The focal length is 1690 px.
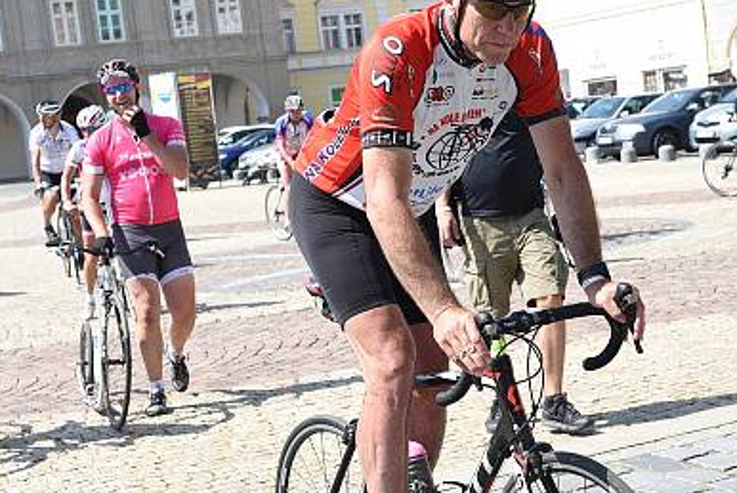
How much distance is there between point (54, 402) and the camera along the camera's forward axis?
32.5 feet

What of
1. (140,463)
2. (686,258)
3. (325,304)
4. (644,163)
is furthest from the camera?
(644,163)

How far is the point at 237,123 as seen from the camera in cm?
7121

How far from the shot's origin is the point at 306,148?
14.5 ft

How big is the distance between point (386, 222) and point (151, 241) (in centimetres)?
578

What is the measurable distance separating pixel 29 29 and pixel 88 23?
2.22 m

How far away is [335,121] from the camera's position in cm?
435

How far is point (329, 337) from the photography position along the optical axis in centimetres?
1151

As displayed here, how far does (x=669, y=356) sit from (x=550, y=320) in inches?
224

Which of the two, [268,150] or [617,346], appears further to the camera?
[268,150]

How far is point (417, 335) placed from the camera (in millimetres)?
4569

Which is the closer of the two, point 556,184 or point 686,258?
point 556,184

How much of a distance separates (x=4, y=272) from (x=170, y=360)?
10.6 metres

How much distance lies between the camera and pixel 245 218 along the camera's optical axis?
27.2 m

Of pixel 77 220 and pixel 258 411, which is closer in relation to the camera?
pixel 258 411

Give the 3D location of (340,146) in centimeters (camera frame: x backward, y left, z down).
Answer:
(-434, 7, -25)

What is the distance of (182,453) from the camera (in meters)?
7.98

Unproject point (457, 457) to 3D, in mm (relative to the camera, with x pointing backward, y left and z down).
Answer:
(-7047, -370, 881)

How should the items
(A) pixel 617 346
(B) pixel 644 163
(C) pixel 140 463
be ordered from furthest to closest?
(B) pixel 644 163
(C) pixel 140 463
(A) pixel 617 346

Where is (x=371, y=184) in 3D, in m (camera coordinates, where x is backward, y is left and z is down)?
(-3.99, -0.01, -0.15)

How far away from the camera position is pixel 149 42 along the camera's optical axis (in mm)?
66622

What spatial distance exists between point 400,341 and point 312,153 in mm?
563

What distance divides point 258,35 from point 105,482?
2428 inches
